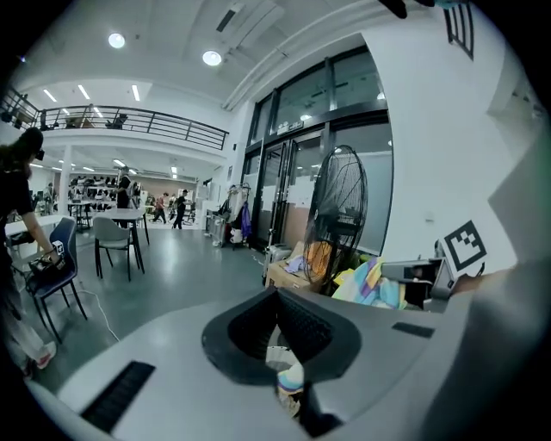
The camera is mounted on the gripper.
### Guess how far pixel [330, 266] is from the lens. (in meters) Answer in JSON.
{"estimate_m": 0.752}

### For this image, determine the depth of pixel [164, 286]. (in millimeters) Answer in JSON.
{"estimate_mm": 1188}

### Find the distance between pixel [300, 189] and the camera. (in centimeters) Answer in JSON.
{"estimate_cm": 215.9}

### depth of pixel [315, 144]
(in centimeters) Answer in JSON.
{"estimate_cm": 193.9}

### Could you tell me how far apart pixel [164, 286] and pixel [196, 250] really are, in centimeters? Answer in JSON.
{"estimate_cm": 135.4}

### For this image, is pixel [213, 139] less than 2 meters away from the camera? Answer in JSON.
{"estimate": false}

